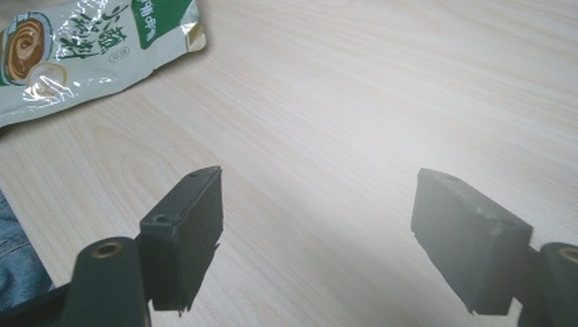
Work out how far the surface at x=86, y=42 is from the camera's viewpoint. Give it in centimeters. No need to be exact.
roughly 23 centimeters
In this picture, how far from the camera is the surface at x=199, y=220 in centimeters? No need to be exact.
roughly 8 centimeters
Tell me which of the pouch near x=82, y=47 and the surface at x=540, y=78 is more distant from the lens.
the pouch near x=82, y=47
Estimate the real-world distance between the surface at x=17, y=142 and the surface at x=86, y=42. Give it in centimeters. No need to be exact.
roughly 9 centimeters
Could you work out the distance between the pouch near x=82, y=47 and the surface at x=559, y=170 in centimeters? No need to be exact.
roughly 30 centimeters
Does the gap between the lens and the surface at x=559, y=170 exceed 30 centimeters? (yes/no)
no
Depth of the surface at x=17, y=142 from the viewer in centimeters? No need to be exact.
roughly 21 centimeters
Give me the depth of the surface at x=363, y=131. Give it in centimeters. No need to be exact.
roughly 15 centimeters
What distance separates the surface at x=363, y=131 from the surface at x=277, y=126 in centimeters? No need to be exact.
roughly 5 centimeters
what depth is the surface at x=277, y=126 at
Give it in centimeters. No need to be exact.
roughly 16 centimeters
